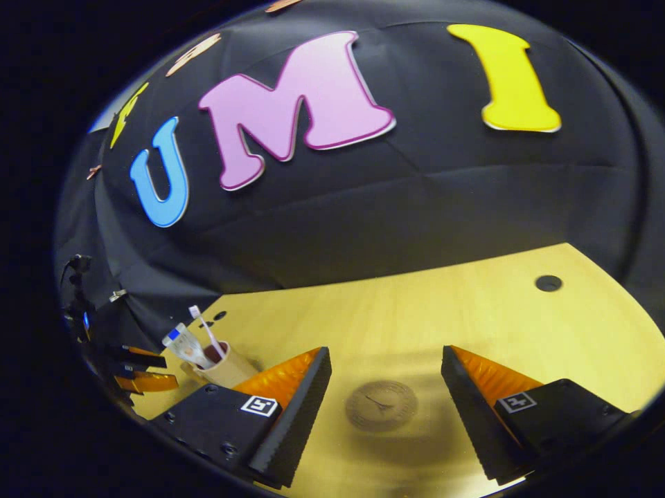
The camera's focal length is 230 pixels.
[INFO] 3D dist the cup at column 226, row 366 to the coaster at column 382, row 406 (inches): 8.2
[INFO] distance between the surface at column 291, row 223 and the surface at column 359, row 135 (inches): 9.3
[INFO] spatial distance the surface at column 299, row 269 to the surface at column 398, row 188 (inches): 12.3
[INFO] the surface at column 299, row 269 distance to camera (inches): 21.0
